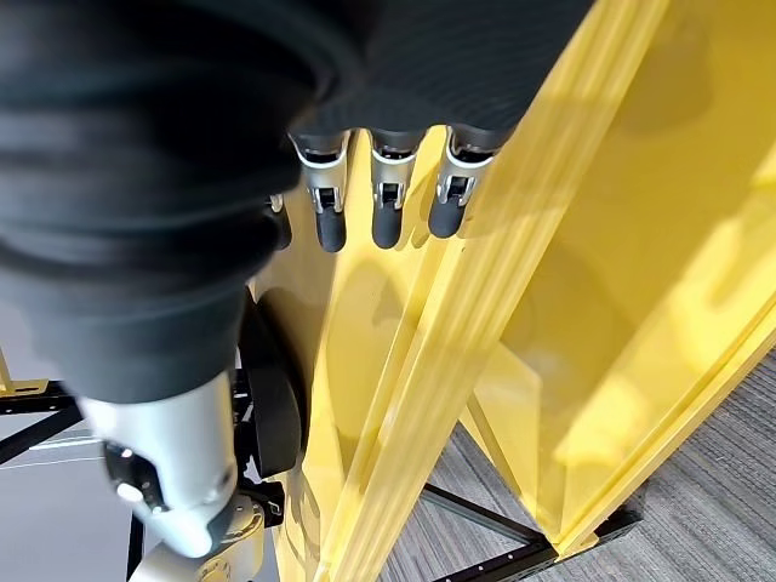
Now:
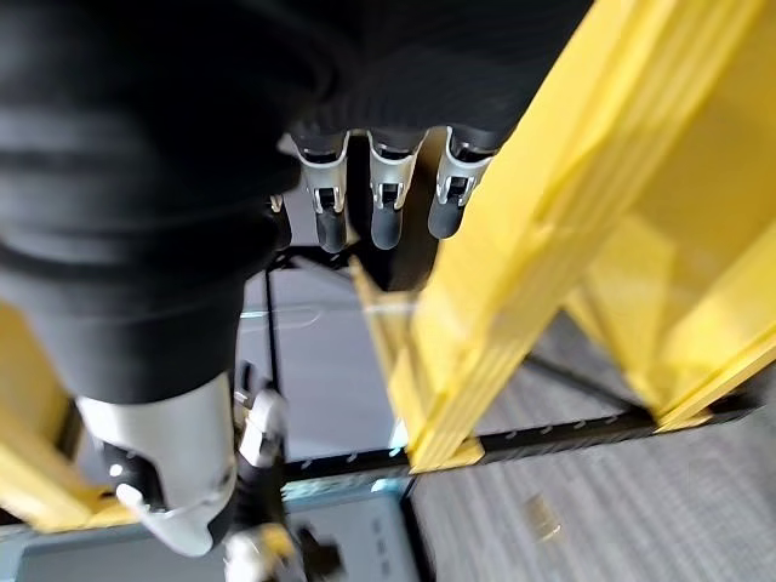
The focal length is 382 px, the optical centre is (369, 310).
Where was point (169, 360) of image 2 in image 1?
on the gripper
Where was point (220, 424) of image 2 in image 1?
on the gripper
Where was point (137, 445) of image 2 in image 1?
on the gripper
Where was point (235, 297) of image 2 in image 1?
on the gripper
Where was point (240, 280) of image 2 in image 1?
on the gripper
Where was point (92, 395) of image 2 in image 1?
on the gripper
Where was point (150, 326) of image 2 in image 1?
on the gripper
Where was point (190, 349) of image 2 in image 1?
on the gripper
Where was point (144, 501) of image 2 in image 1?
on the gripper
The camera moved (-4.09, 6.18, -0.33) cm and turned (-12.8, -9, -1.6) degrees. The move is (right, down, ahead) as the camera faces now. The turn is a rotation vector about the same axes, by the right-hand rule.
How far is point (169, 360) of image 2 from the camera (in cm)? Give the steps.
Match in image 1: it moves with the camera, so can't triangulate
Depth: about 6.8 cm
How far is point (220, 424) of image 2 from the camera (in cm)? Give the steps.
Match in image 1: it moves with the camera, so can't triangulate
Depth: about 8.7 cm
